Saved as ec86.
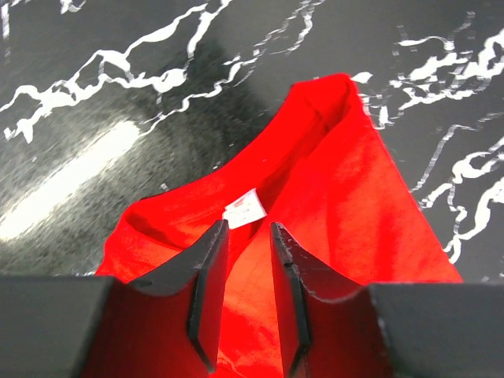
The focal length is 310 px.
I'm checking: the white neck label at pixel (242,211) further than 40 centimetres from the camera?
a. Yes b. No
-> b.
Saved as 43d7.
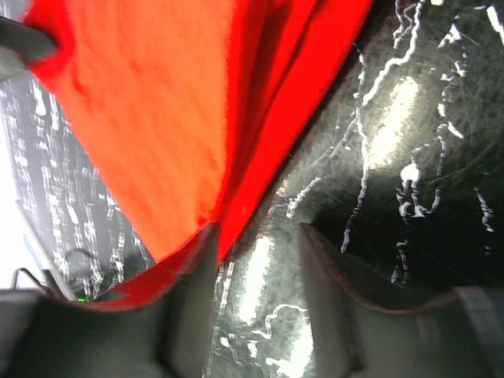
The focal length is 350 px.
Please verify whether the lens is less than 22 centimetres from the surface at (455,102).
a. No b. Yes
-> b.
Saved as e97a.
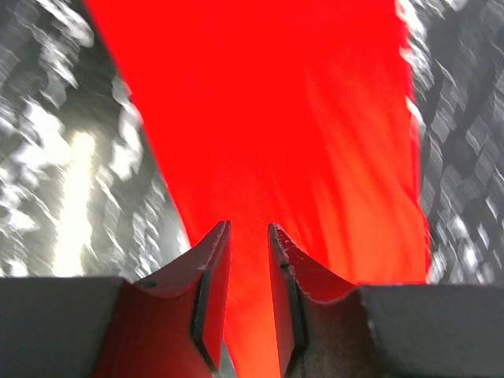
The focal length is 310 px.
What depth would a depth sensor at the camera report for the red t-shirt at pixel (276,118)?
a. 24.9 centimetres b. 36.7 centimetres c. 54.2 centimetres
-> a.
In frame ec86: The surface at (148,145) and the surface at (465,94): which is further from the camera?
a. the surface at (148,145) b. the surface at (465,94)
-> b.
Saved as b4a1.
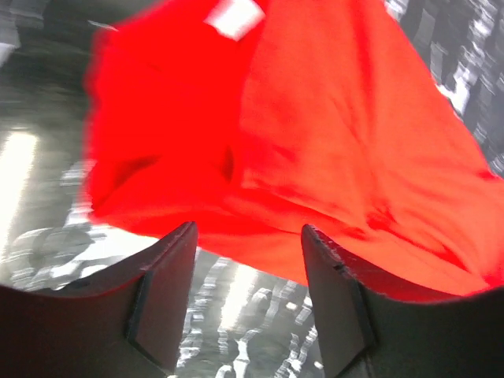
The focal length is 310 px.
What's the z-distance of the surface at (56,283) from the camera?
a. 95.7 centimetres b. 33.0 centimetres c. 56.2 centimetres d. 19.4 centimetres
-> d.
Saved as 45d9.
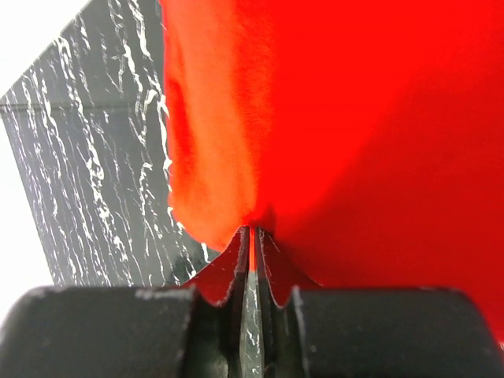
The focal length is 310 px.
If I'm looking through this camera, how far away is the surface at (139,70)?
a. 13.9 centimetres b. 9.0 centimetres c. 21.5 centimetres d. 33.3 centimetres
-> d.
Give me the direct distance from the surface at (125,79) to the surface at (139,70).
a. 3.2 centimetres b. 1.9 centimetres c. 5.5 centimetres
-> a.
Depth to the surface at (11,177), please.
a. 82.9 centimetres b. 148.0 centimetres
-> a.
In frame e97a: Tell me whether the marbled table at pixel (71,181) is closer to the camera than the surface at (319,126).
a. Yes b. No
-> a.
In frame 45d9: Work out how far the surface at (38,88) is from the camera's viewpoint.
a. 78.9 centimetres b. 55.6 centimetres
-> b.
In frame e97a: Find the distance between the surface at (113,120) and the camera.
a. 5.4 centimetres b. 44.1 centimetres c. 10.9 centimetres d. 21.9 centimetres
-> d.
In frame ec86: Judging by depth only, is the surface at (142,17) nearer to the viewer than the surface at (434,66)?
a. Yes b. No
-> a.
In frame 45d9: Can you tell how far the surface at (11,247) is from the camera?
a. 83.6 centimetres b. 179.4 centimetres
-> a.
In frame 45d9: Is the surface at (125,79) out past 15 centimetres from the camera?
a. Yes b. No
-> a.
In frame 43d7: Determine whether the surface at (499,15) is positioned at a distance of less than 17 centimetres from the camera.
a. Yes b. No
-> a.
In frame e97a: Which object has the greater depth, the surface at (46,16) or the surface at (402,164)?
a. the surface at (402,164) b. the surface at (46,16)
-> a.
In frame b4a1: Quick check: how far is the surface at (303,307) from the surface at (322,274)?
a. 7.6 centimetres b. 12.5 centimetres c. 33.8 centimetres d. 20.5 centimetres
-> d.
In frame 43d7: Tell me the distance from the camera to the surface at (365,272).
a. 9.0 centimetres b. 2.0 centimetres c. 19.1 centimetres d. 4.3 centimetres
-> a.
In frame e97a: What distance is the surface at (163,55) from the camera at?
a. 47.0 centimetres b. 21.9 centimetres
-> b.
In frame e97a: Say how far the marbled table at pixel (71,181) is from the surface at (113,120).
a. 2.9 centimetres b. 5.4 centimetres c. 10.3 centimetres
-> b.
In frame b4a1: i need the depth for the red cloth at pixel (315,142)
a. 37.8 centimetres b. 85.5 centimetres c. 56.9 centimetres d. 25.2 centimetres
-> d.
